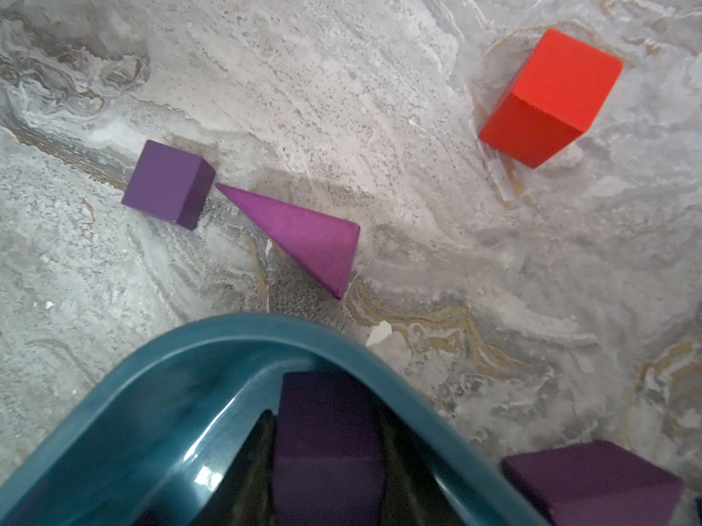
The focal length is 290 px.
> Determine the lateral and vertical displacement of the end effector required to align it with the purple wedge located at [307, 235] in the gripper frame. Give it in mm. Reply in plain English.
Translate 10 millimetres left and 42 millimetres up.
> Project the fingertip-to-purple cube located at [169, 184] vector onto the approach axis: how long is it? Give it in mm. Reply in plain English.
67 millimetres or so.
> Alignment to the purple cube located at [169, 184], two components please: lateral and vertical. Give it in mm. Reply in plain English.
Go 72 millimetres left and 57 millimetres up.
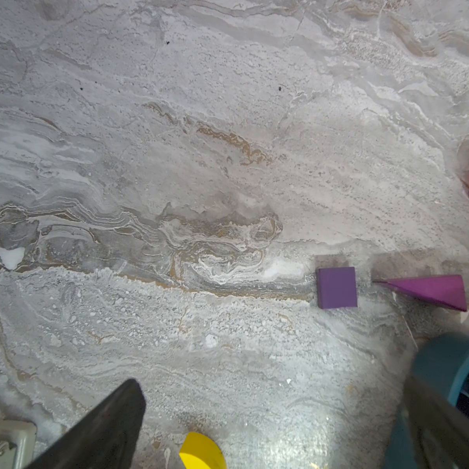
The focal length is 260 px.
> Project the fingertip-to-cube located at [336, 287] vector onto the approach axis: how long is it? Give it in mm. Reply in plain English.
105 millimetres or so.
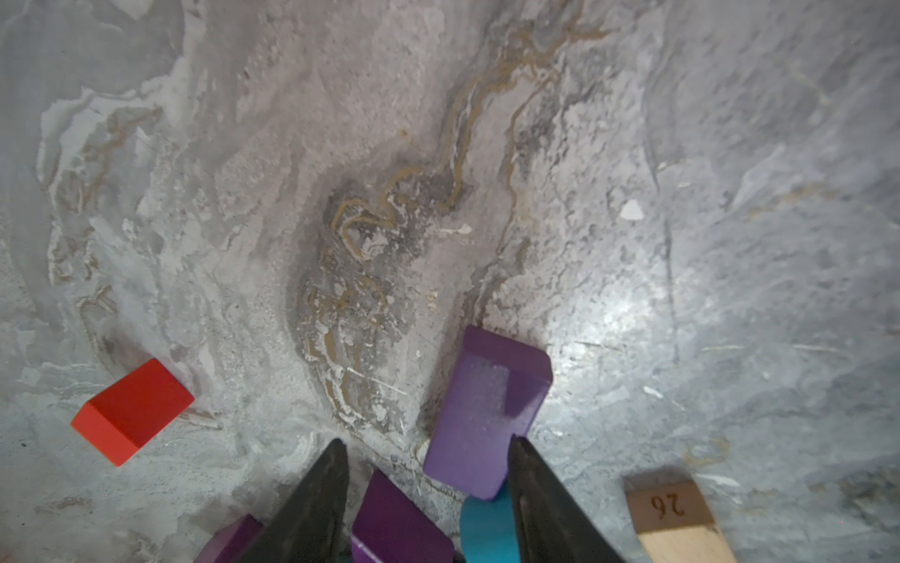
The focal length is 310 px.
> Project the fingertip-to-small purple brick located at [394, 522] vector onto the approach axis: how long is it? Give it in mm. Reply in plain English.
20 millimetres or so.
